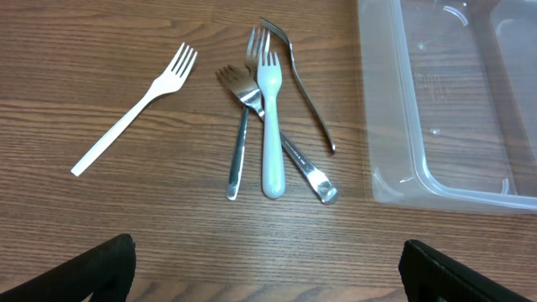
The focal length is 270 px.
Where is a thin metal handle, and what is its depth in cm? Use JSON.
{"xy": [236, 171], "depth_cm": 26.8}
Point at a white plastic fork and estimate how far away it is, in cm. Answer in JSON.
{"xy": [269, 70], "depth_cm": 28.5}
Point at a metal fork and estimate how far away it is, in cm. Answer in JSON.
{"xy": [265, 22], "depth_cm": 33.4}
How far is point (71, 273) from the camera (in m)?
0.07
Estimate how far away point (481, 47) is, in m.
0.36
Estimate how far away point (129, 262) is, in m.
0.09
